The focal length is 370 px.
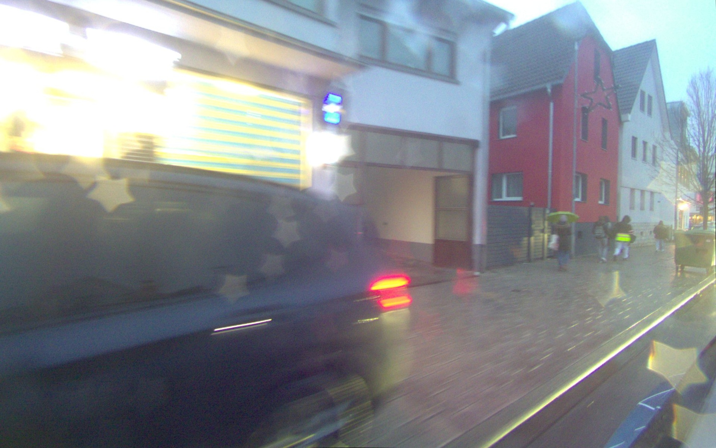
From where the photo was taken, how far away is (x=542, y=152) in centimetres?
1477

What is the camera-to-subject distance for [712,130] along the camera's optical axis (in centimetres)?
1745

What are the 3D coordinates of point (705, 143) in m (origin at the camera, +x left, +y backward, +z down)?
(-16.04, -16.84, -3.33)

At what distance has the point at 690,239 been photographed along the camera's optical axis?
11.7 m

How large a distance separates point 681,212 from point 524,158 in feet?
72.5

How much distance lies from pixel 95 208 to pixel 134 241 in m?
0.17

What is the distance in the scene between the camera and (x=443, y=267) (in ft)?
34.5

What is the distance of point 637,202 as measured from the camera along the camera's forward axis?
21.7 meters

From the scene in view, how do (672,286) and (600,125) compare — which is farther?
(600,125)

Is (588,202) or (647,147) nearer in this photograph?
(588,202)

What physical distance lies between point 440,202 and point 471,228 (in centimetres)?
123

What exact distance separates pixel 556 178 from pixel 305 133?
11581mm

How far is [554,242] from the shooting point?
35.8 feet

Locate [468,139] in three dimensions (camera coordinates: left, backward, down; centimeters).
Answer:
(-312, -1003, -209)

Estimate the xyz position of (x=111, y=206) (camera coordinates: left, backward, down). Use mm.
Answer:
(910, -1392, -48)

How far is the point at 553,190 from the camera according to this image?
47.2 ft

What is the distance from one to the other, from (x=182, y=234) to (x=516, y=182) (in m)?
16.8

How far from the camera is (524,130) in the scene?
606 inches

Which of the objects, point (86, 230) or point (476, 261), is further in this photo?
point (476, 261)

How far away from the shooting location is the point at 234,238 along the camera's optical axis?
1713 mm

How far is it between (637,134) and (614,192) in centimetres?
479

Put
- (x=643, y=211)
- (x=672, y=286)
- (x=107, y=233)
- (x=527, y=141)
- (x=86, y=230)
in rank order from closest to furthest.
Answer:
(x=86, y=230) → (x=107, y=233) → (x=672, y=286) → (x=527, y=141) → (x=643, y=211)

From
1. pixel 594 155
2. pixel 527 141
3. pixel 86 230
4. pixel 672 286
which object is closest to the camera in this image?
pixel 86 230
